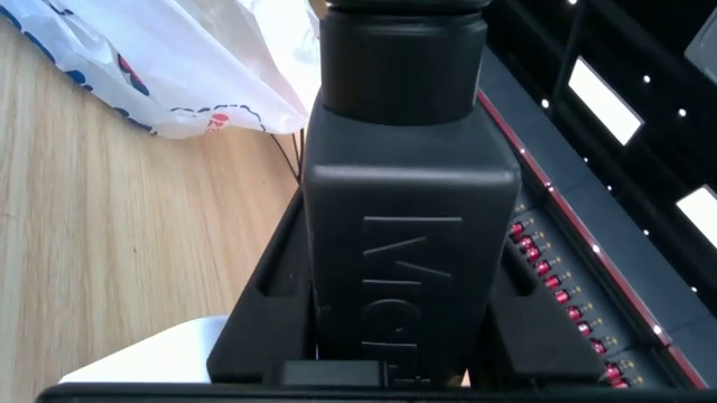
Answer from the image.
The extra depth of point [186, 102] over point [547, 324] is 159 millimetres.
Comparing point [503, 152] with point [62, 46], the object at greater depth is point [62, 46].
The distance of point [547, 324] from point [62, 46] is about 239 millimetres.
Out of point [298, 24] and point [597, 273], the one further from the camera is point [597, 273].
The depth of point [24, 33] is 174 millimetres.
